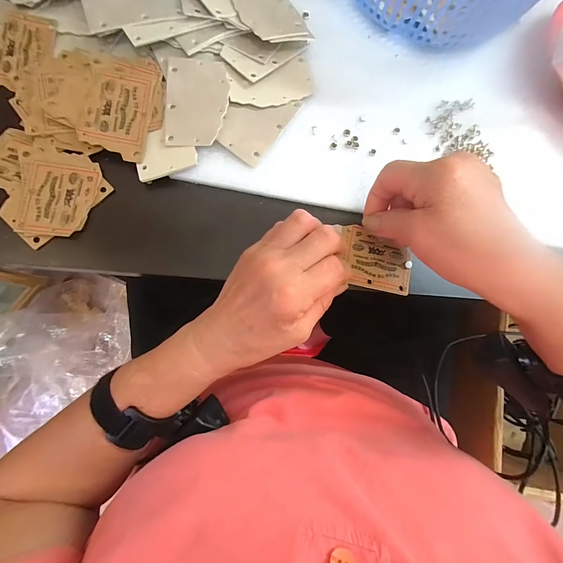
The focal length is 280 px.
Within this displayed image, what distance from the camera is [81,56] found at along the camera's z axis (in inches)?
10.33

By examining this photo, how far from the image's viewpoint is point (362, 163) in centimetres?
27.4

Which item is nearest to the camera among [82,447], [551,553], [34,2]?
[551,553]

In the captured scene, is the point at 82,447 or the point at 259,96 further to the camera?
the point at 259,96

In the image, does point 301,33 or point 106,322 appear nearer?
point 301,33

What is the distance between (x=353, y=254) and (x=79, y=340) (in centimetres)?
84.0

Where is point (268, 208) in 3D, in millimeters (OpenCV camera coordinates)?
(-12, -68, 267)

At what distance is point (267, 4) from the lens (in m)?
0.269

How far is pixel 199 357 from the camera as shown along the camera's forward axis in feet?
0.695

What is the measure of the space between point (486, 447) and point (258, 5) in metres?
0.603

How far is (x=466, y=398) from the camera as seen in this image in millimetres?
435

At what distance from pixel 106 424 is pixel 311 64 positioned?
1.231 ft

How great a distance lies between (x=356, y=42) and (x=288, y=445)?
387 millimetres

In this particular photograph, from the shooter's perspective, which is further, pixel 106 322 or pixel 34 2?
pixel 106 322

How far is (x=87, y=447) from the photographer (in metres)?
0.226

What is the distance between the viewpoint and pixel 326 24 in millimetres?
298

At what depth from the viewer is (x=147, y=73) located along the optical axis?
258 mm

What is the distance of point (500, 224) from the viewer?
0.569 feet

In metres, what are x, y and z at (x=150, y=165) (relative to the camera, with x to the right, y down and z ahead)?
(-0.116, -0.102, 0.251)

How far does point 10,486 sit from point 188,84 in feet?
1.183

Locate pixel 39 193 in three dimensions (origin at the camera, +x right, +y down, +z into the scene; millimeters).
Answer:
(-203, -74, 238)

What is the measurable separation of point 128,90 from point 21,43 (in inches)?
4.49

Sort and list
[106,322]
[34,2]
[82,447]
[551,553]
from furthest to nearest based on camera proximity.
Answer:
[106,322]
[34,2]
[82,447]
[551,553]
